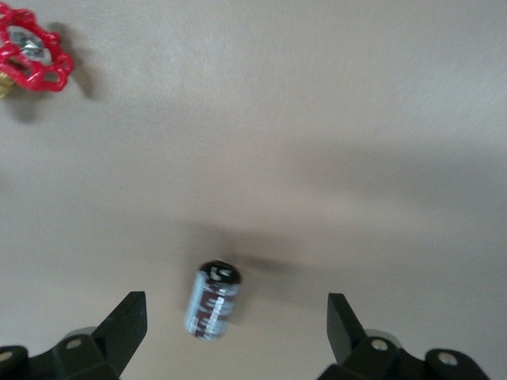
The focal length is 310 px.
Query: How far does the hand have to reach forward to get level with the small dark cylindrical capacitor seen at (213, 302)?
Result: approximately 3.6 cm
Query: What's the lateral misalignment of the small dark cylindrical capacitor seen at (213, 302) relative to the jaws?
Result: left: 1.8 cm
